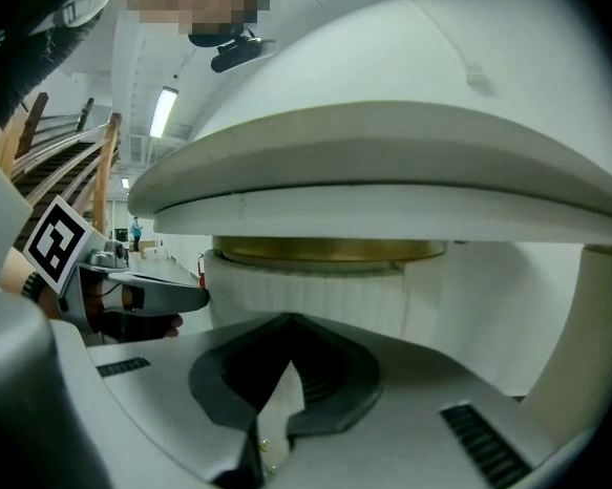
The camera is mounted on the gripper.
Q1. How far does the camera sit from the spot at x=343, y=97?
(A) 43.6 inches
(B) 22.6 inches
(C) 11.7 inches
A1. B

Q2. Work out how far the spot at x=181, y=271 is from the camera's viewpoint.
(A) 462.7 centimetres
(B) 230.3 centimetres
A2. B

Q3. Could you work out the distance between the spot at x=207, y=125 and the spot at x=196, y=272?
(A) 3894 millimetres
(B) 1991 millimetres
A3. B

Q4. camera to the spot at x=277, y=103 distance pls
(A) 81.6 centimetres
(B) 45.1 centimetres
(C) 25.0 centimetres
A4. A

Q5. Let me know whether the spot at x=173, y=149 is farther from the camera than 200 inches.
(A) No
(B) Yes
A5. A

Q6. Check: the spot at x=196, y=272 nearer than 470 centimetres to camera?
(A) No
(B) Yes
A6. B

